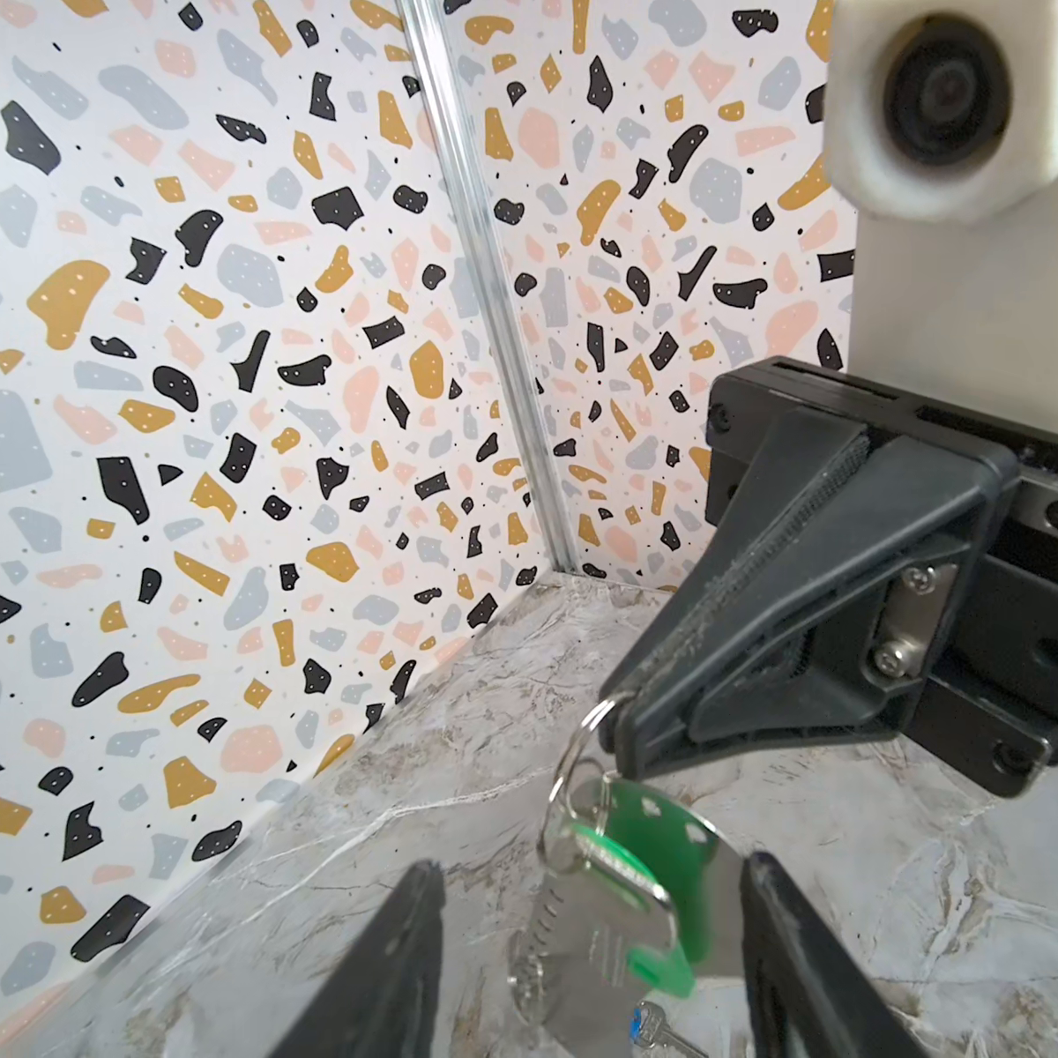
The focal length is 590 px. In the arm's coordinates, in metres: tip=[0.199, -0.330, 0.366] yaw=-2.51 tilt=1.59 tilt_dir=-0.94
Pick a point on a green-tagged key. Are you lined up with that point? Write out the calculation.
Green-tagged key: pixel (632, 871)
Spot straight below the gripper: (584, 906)
Offset right in the picture ≈ 0.008 m
Offset up in the picture ≈ 0.004 m
Picture right, in the arm's axes = (cos(yaw), sin(yaw)) = (cos(-2.51), sin(-2.51)) = (-0.807, -0.590)
Picture up, in the arm's axes = (-sin(yaw), cos(yaw)) = (0.590, -0.807)
Move = offset right · picture right + offset up · picture up = 0.008 · (-0.807, -0.590) + 0.004 · (0.590, -0.807) = (-0.004, -0.008) m
Target = tip + move = (0.199, -0.330) + (-0.004, -0.008) = (0.195, -0.338) m
Length of the move = √((-0.004)² + (-0.008)²) = 0.009 m
Lined up (within 0.02 m)? 0.009 < 0.02, so yes
